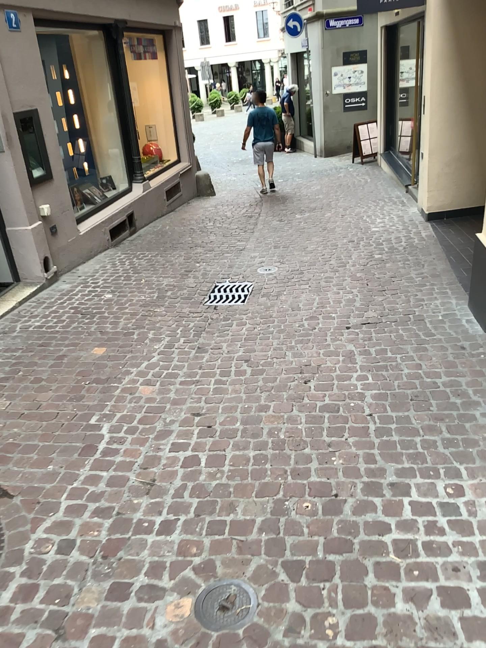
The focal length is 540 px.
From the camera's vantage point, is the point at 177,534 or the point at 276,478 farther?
the point at 276,478

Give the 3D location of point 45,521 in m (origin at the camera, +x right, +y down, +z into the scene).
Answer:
(-0.81, 0.84, 2.20)

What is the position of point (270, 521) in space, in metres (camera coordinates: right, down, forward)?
(0.11, 0.80, 2.09)

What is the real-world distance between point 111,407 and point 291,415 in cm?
102

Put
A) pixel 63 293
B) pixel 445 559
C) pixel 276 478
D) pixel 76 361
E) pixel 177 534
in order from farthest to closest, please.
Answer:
pixel 63 293 > pixel 76 361 > pixel 276 478 > pixel 177 534 > pixel 445 559

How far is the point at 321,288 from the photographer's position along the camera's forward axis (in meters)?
4.55

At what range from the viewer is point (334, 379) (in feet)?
10.1

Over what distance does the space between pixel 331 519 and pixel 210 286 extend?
3.10 m

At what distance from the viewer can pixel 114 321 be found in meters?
4.24

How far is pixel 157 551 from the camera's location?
2.01 meters

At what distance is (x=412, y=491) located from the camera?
2156 millimetres

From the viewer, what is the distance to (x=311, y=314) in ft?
13.3

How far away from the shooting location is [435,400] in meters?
2.78

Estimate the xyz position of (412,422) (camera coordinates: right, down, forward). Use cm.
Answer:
(83, 51, 261)

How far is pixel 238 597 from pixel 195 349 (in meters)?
2.04

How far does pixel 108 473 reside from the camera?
2.47m

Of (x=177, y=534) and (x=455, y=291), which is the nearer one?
(x=177, y=534)

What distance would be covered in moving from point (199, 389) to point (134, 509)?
1.00 meters

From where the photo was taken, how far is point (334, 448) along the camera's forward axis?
2486 millimetres

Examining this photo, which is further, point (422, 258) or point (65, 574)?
point (422, 258)

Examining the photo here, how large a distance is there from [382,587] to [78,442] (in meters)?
1.62

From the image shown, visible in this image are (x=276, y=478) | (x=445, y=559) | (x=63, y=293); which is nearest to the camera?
(x=445, y=559)

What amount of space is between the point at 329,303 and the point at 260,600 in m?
2.74
